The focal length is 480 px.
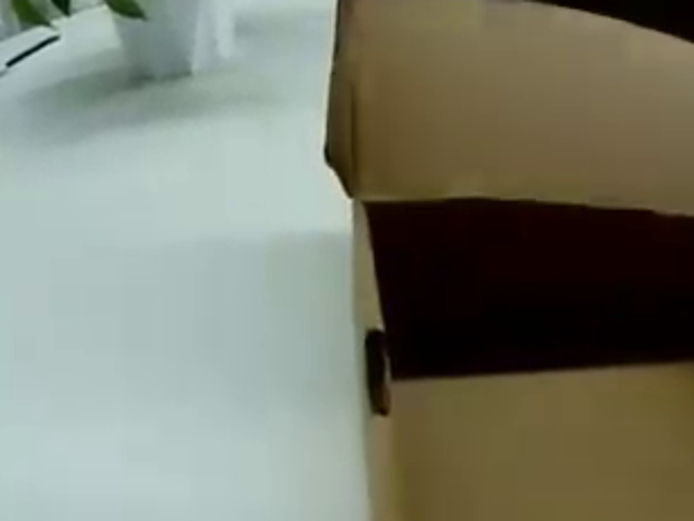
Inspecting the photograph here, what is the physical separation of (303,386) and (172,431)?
0.071 m

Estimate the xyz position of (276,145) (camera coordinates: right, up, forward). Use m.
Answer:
(-0.059, 0.096, 0.384)

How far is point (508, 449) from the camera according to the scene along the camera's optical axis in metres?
0.184

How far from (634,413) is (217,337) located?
221mm

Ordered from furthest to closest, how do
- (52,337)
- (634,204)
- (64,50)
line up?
(64,50)
(52,337)
(634,204)

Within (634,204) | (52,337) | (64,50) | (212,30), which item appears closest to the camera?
(634,204)

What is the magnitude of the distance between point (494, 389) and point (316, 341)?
9.6 centimetres

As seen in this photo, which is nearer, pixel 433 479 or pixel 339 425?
pixel 433 479

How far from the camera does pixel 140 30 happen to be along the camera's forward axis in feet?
1.488

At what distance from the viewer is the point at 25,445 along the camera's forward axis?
8.10 inches

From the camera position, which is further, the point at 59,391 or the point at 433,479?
the point at 59,391

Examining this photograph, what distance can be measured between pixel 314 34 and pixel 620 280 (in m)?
0.520

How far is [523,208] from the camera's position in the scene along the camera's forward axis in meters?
0.173

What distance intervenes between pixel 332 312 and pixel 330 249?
0.050 meters

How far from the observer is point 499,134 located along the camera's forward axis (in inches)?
7.58

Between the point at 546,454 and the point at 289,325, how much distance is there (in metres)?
0.148

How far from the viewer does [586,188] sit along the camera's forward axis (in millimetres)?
189

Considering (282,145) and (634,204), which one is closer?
(634,204)

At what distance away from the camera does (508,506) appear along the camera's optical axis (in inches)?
6.58

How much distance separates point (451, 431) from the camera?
19.1 cm

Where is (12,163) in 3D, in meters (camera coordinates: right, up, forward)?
(-0.356, 0.117, 0.410)

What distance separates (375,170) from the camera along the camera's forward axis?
18.8 centimetres

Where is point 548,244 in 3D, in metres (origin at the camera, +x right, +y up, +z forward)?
(0.083, 0.008, 0.185)
